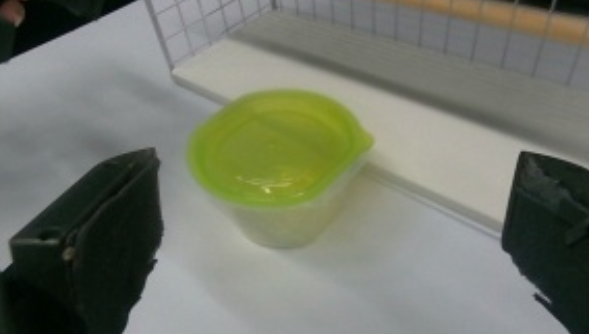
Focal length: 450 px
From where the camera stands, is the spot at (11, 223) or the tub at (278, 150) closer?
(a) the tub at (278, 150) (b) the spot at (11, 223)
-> a
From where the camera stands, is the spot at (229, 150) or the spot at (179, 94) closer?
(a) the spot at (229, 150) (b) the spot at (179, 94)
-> a
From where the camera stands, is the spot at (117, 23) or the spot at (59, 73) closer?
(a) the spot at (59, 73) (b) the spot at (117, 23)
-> a
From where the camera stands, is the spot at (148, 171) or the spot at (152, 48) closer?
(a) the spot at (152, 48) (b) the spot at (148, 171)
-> b
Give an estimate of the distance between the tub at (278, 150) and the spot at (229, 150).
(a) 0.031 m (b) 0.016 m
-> a
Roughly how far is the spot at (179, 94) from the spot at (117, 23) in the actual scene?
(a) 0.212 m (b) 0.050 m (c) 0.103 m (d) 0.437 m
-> a
